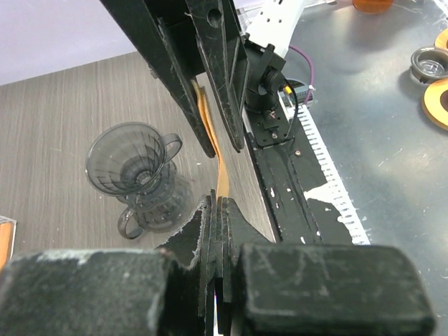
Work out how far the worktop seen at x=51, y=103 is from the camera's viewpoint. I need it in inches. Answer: It's about 25.4 in away.
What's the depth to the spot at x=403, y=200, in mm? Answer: Looks like 454 mm.
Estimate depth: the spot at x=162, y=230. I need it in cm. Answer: It's roughly 47.0 cm from the lens.
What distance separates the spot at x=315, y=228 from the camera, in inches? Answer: It's roughly 17.8 in from the lens.
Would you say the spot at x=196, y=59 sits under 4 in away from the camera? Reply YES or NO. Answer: NO.
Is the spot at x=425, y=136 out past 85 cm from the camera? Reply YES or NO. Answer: NO.
